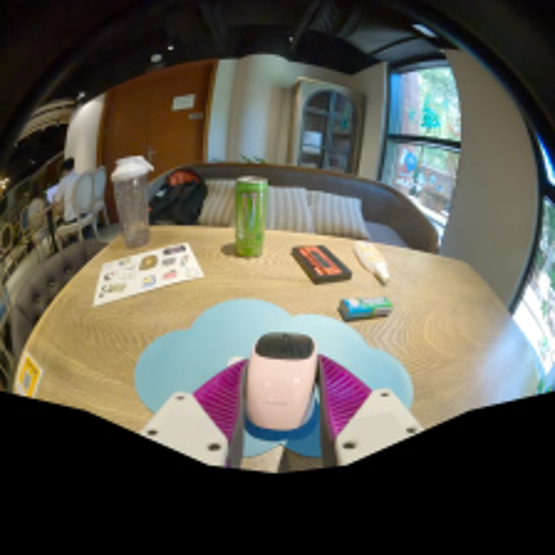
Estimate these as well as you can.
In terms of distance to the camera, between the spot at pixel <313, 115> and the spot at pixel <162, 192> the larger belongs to the spot at pixel <313, 115>.
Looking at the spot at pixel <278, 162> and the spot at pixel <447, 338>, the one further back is the spot at pixel <278, 162>.
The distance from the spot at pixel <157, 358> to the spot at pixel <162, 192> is 1337 millimeters.
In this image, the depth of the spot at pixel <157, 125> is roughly 2073 millimeters.
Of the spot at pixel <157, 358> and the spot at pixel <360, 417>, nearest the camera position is the spot at pixel <360, 417>.
